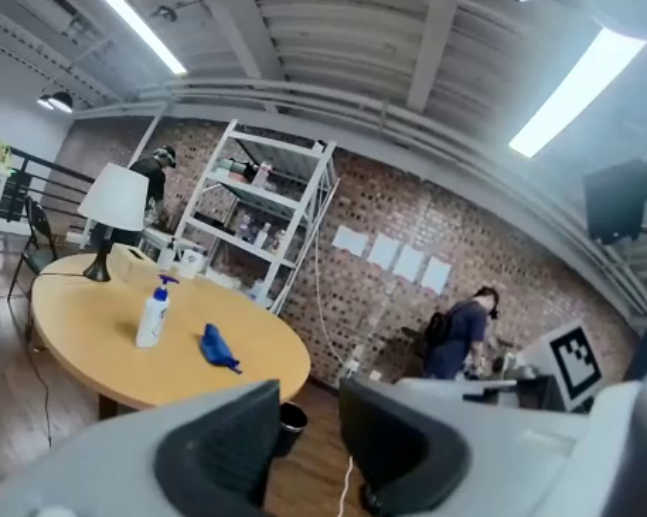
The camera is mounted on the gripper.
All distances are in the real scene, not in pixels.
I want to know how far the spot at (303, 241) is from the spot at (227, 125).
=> 1.95 metres
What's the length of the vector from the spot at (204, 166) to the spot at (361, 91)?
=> 1.99 metres
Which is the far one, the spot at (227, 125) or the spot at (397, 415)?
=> the spot at (227, 125)
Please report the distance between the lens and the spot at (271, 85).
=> 1.79 metres
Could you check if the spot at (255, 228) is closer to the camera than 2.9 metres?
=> yes
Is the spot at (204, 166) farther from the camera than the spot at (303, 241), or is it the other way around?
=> the spot at (204, 166)
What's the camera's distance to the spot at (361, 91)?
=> 1.87 metres
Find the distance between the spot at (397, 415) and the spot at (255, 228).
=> 2.07 metres
